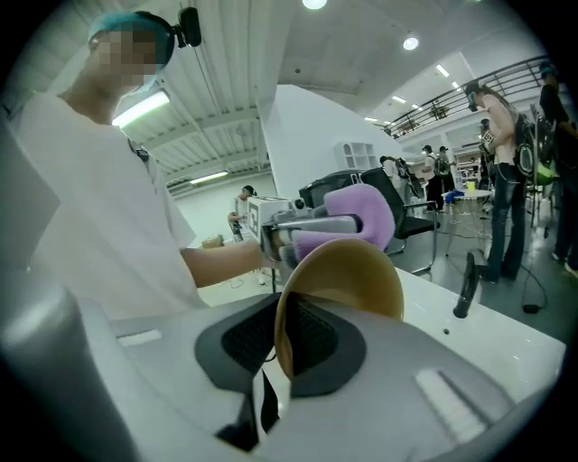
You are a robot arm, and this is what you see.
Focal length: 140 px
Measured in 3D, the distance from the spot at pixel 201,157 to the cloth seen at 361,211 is 4.38m.
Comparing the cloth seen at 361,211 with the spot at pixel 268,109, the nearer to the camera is the cloth seen at 361,211.
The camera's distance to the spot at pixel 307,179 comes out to 2.67m.
